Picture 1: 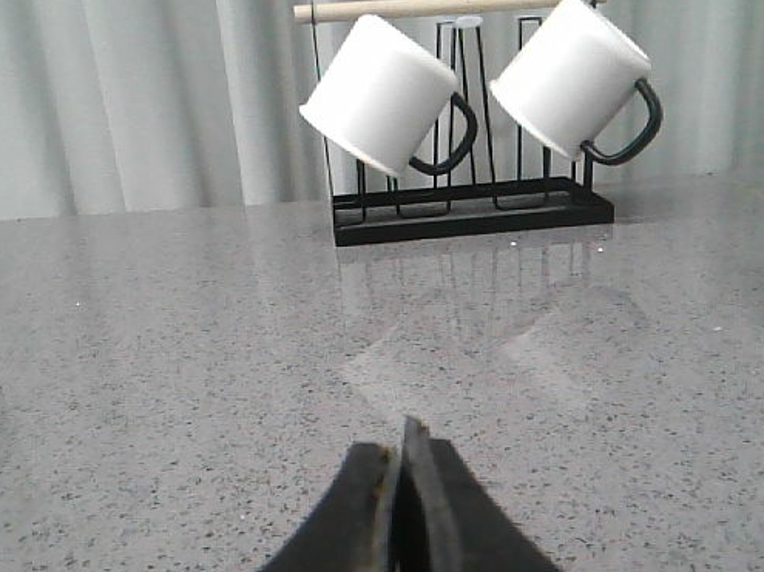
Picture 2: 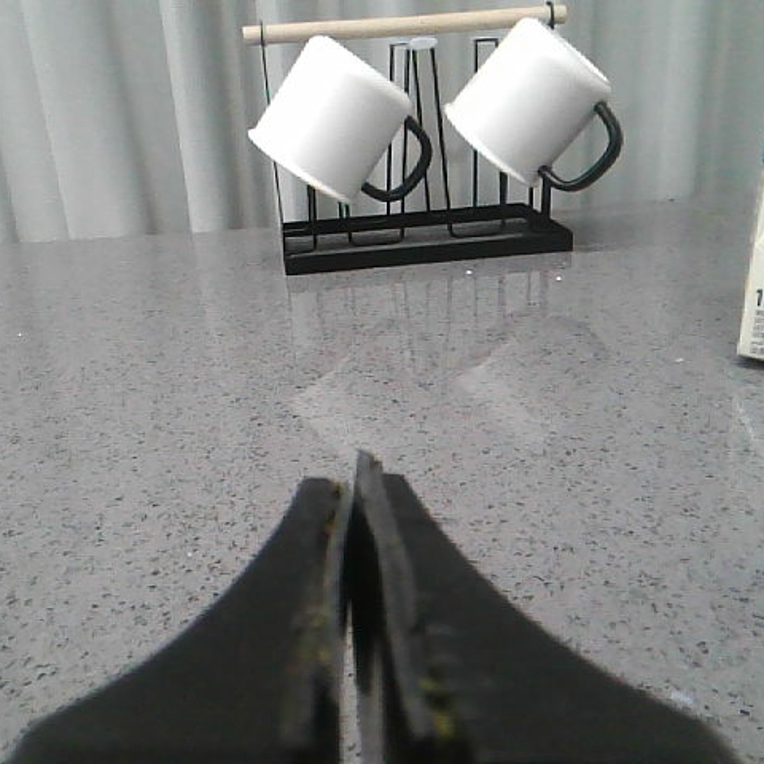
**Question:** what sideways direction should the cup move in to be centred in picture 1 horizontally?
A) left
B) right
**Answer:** A

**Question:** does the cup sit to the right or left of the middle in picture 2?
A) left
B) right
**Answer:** B

